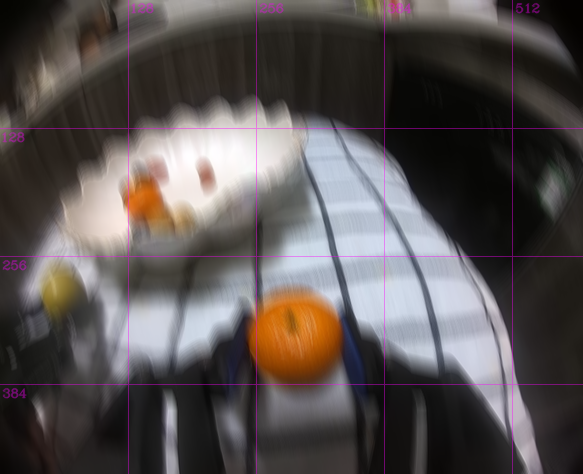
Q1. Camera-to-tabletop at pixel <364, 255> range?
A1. 17.1 cm

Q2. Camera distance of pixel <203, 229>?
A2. 13.0 cm

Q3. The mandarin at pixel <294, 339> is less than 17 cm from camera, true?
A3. yes

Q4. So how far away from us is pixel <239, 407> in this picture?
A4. 10.3 cm

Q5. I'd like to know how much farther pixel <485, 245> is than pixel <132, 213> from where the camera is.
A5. 15.3 cm

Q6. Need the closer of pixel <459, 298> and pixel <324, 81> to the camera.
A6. pixel <459, 298>

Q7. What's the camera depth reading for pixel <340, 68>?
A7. 49.5 cm

